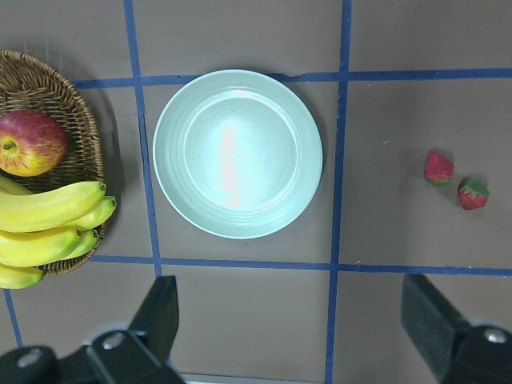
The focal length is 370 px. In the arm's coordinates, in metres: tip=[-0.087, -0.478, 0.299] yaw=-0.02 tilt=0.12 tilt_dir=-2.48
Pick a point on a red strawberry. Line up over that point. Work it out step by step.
Red strawberry: pixel (438, 171)
Going straight down, the gripper lands at: (300, 155)
Gap right in the image ≈ 0.150 m
Gap up in the image ≈ -0.015 m
Image right, in the arm's axes = (cos(yaw), sin(yaw)) = (cos(-0.02), sin(-0.02)) = (1.000, -0.020)
Image up, in the arm's axes = (-sin(yaw), cos(yaw)) = (0.020, 1.000)
Move = gap right × image right + gap up × image up = 0.150 × (1.000, -0.020) + (-0.015) × (0.020, 1.000) = (0.150, -0.018) m
Goal = tip + move = (-0.087, -0.478) + (0.150, -0.018) = (0.063, -0.496) m
Length of the move = √(0.150² + (-0.018)²) = 0.151 m
Lined up before moving (within 0.02 m)? 0.151 ≥ 0.02, so no
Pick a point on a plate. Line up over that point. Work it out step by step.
Plate: pixel (237, 144)
Going straight down, the gripper lands at: (300, 155)
Gap right in the image ≈ -0.074 m
Gap up in the image ≈ 0.013 m
Image right, in the arm's axes = (cos(yaw), sin(yaw)) = (cos(-0.02), sin(-0.02)) = (1.000, -0.020)
Image up, in the arm's axes = (-sin(yaw), cos(yaw)) = (0.020, 1.000)
Move = gap right × image right + gap up × image up = -0.074 × (1.000, -0.020) + 0.013 × (0.020, 1.000) = (-0.074, 0.014) m
Goal = tip + move = (-0.087, -0.478) + (-0.074, 0.014) = (-0.161, -0.464) m
Length of the move = √((-0.074)² + 0.014²) = 0.075 m
Lined up before moving (within 0.02 m)? 0.075 ≥ 0.02, so no
